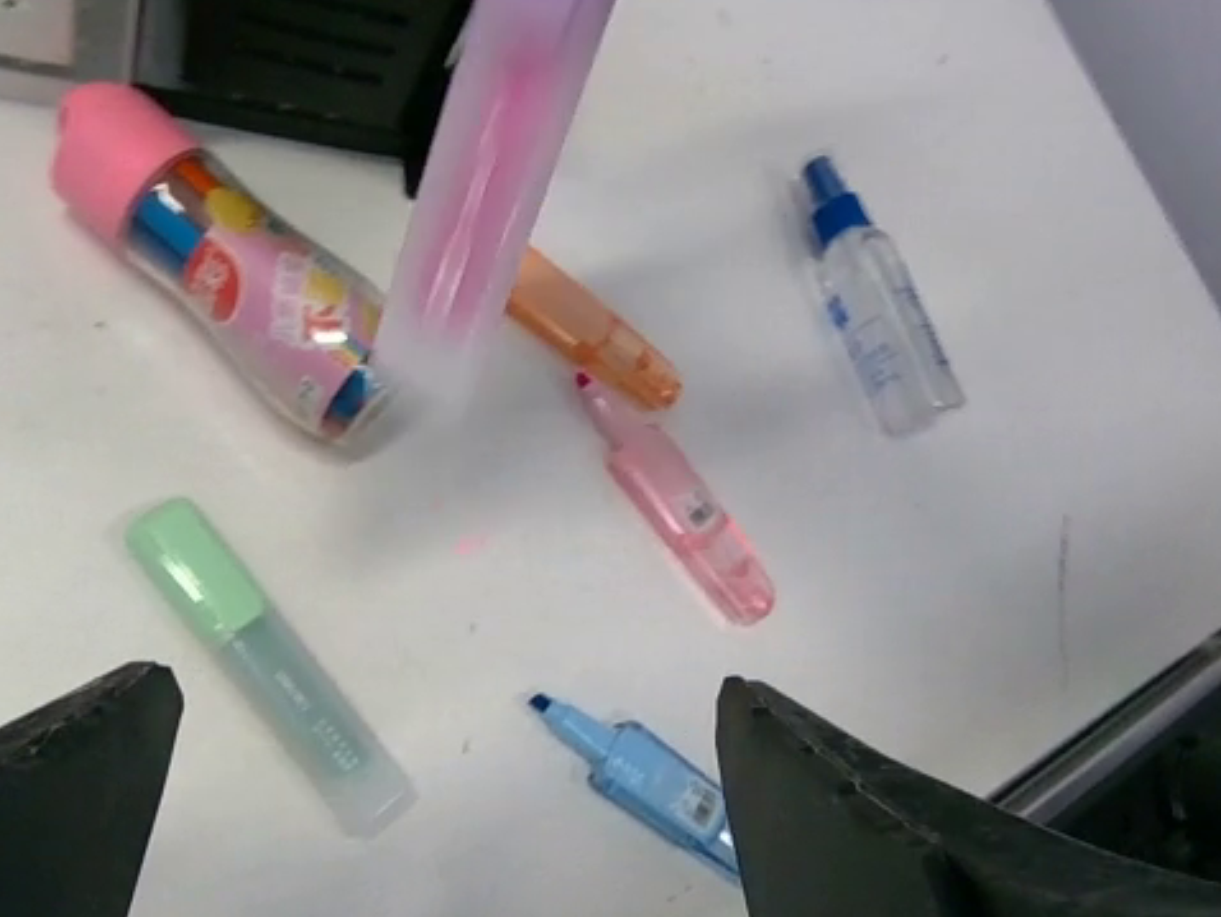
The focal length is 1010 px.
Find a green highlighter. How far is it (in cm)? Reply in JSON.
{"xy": [269, 665], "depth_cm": 30.0}
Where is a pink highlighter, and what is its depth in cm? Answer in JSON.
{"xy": [685, 499], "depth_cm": 37.3}
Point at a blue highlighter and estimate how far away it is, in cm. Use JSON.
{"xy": [647, 775], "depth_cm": 33.5}
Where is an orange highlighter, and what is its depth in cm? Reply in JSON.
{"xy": [596, 333], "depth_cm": 37.9}
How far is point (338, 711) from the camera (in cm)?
30.8
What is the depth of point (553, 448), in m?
0.371
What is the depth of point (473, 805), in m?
0.321
